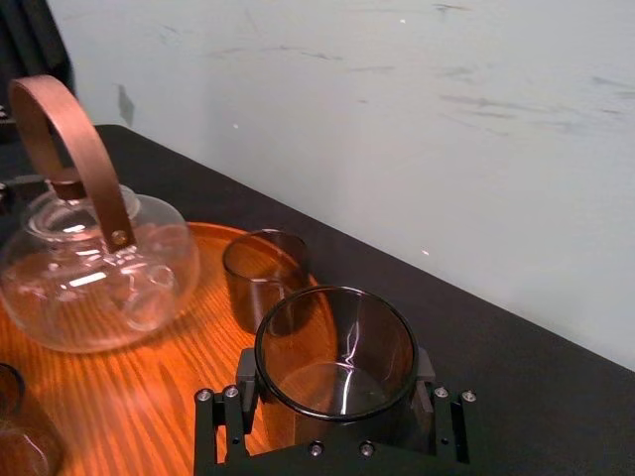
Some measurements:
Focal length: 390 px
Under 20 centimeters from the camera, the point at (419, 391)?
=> yes
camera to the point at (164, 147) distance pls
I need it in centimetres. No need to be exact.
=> ~70 centimeters
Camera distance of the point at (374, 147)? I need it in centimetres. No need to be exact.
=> ~39 centimeters
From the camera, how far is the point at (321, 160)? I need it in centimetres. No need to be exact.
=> ~45 centimeters
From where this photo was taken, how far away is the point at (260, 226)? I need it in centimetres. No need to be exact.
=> ~47 centimeters
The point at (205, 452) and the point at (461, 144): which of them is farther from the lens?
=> the point at (461, 144)
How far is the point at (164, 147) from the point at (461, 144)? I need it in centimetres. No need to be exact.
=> ~55 centimeters
